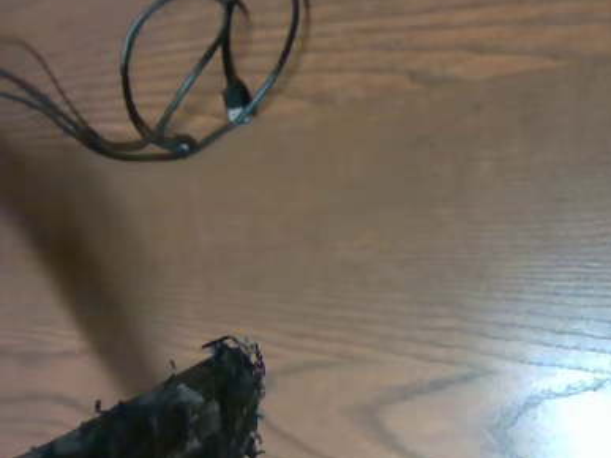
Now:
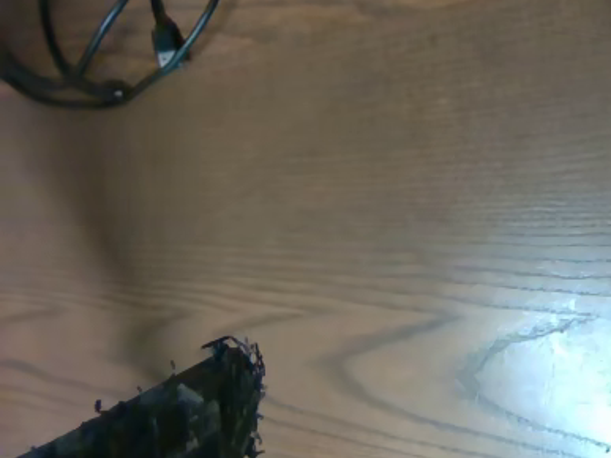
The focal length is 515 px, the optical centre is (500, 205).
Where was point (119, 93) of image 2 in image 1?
[185, 147]
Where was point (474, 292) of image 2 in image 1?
[509, 348]
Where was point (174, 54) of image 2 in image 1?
[242, 111]
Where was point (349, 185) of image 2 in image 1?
[393, 240]
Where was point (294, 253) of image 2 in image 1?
[336, 302]
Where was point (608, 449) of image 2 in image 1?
out of view
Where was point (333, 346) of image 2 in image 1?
[369, 395]
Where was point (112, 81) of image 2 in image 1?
[180, 135]
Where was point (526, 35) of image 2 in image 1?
[566, 106]
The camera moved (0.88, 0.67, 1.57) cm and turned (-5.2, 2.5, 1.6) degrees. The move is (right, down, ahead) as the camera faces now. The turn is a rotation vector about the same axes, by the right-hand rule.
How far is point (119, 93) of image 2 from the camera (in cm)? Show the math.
In image 1: (185, 147)
Lens distortion: small
Without the rotation = (185, 147) rotated by (5.2, -2.5, -1.6) degrees = (146, 106)
Shift in x = 146 - 119 = 27 px
Pixels from centre = 146 - 500 = -354 px
Depth = (focal length · move right - pixels from centre · move ahead) / shift = (515 · 0.88 - (-354) · 1.57) / 27 = (453.2 - (-555.78)) / 27 = 1008.98 / 27 = 37.4 cm
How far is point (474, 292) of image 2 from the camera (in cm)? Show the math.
In image 1: (509, 348)
Lens distortion: small
Without the rotation = (509, 348) rotated by (5.2, -2.5, -1.6) degrees = (490, 299)
Shift in x = 490 - 474 = 16 px
Pixels from centre = 490 - 500 = -10 px
Depth = (focal length · move right - pixels from centre · move ahead) / shift = (515 · 0.88 - (-10) · 1.57) / 16 = (453.2 - (-15.7)) / 16 = 468.9 / 16 = 29.3 cm
